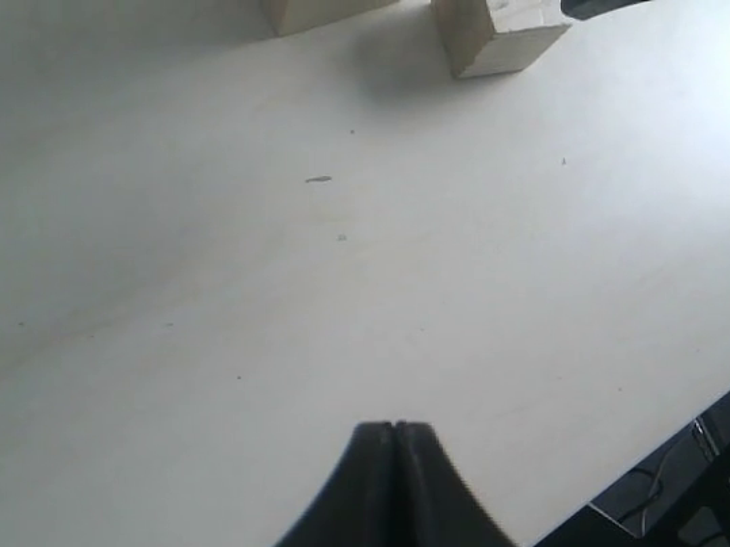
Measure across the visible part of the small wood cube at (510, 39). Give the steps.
True size: about 6.2 cm
Endpoints: (442, 39), (557, 39)
Size in the image = 557 - 442 = 115 px
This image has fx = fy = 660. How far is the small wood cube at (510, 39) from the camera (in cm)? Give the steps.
Depth = focal length * true size / size in the image = 660 * 6.2 / 115 = 35.6 cm
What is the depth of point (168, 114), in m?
0.320
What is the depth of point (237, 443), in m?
0.302
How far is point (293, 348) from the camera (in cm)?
31.8
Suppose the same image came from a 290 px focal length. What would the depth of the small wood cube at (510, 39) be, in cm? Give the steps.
Depth = focal length * true size / size in the image = 290 * 6.2 / 115 = 15.6 cm
